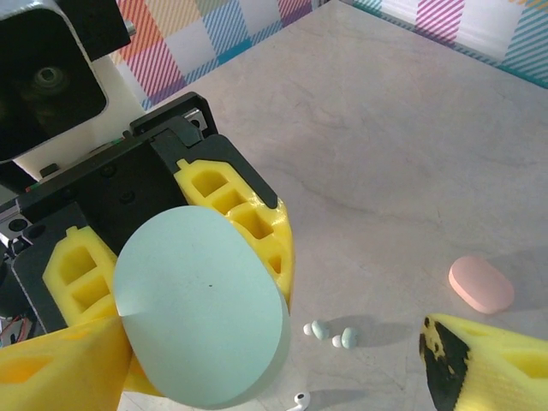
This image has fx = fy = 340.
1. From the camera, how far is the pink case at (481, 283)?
It's roughly 12.9 in from the lens.
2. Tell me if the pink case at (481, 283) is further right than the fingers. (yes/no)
yes
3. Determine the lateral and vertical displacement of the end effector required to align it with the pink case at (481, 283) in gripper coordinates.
It's 8.1 in right and 5.5 in down.
